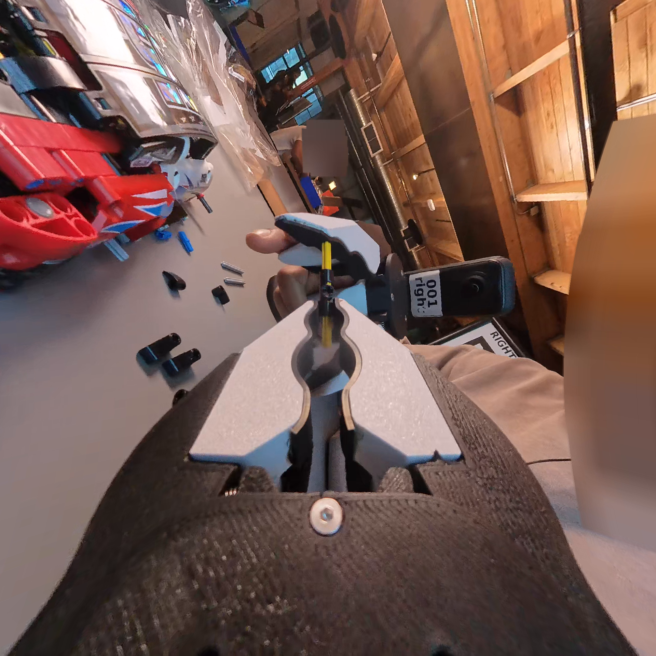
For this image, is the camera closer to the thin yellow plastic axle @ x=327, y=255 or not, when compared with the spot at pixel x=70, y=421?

No

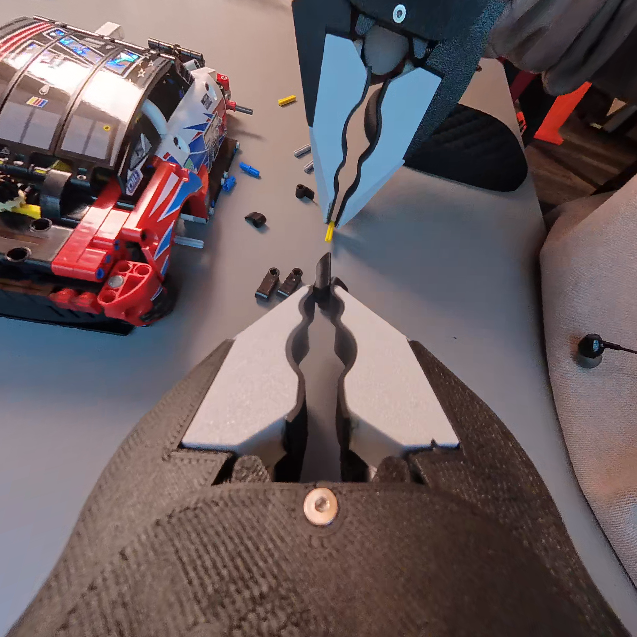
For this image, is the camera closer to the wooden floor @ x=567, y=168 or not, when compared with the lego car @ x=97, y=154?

No

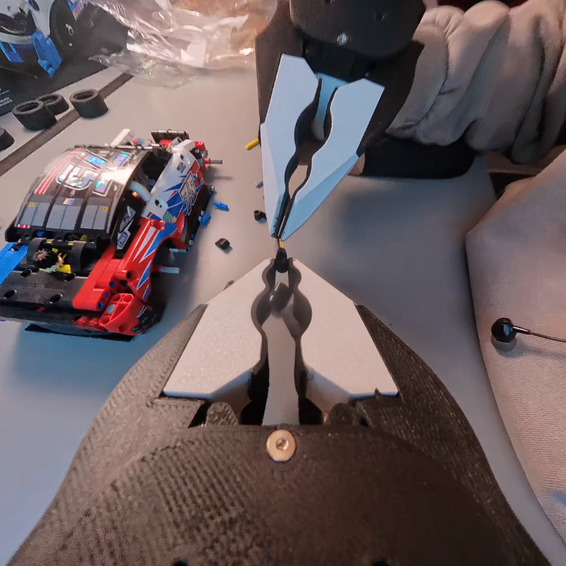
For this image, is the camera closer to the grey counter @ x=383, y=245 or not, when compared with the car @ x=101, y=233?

No

